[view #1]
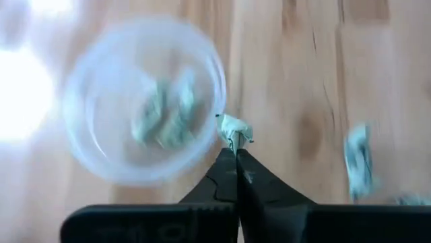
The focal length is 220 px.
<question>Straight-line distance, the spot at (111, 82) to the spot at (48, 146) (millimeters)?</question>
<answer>80 millimetres</answer>
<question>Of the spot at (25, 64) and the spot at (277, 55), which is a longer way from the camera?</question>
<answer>The spot at (25, 64)</answer>
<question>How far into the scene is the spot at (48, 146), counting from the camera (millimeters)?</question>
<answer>195 millimetres</answer>
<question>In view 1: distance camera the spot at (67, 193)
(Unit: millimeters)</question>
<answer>182 millimetres</answer>
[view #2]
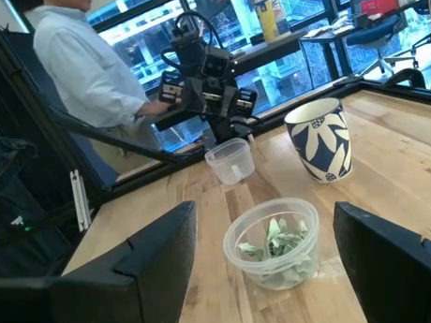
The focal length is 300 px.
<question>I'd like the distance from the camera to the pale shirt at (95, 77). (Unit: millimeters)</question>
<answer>1024 millimetres</answer>
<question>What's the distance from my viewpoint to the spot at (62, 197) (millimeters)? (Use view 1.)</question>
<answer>182 millimetres</answer>
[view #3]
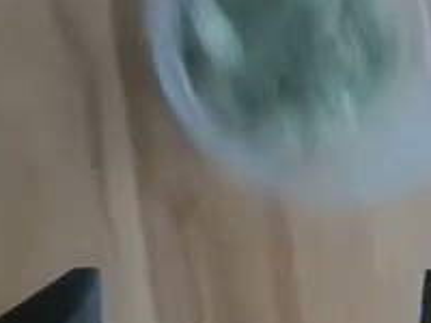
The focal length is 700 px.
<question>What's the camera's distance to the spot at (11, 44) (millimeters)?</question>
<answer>223 millimetres</answer>
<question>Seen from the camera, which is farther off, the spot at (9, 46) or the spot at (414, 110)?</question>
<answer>The spot at (414, 110)</answer>
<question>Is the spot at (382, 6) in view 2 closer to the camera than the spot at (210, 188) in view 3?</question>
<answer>No</answer>
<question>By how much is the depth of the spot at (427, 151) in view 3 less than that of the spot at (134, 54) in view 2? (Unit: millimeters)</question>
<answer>2887 millimetres</answer>
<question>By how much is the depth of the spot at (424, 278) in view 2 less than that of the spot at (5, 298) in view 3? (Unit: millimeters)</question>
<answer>159 millimetres</answer>
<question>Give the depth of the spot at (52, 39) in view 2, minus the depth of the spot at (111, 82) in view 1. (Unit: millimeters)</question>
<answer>788 millimetres</answer>
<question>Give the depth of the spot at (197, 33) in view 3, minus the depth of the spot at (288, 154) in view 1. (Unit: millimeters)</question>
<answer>79 millimetres</answer>
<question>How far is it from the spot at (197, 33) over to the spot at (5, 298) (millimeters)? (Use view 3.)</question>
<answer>110 millimetres</answer>
